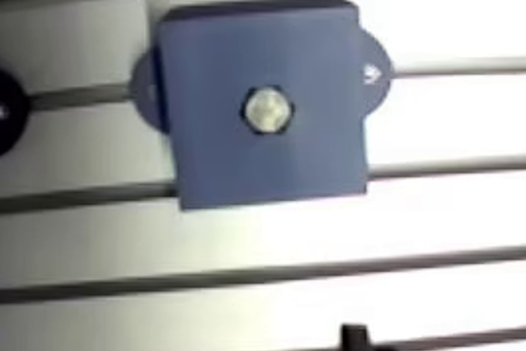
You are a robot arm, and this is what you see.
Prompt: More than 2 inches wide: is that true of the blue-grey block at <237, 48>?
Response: Yes

